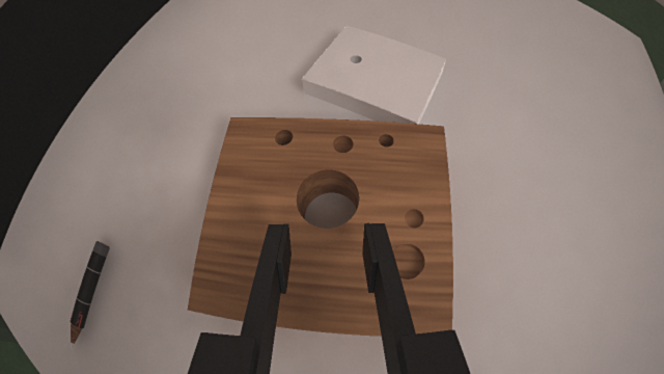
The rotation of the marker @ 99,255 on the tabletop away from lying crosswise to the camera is 73 degrees.
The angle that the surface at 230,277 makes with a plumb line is 90 degrees.
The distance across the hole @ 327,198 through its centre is 3.7cm.
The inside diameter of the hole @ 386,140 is 1.0cm.
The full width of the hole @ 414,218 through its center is 1.1cm.
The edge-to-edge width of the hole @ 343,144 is 1.3cm.
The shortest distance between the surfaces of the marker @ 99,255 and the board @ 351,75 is 21.1cm.
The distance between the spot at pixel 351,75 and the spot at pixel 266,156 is 10.2cm.
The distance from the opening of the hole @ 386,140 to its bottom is 1.1cm.
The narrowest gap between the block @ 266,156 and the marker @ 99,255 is 10.3cm.
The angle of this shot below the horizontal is 66 degrees.
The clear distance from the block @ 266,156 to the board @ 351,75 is 1.3cm.
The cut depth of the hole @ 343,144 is 0.8cm.
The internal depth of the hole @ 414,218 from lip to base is 0.5cm.
